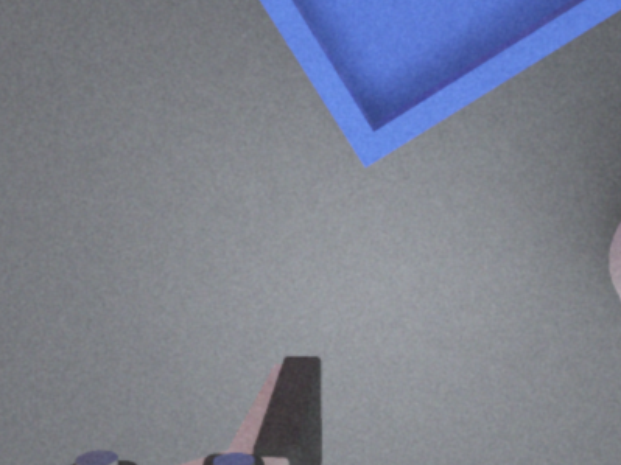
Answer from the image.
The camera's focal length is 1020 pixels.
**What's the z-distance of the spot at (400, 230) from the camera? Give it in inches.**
13.1

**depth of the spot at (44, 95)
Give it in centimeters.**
33.1

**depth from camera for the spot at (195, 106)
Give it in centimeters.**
32.9

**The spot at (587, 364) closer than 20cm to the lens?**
no

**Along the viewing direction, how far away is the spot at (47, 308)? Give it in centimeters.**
34.5

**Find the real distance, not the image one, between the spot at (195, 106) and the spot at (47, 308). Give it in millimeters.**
84

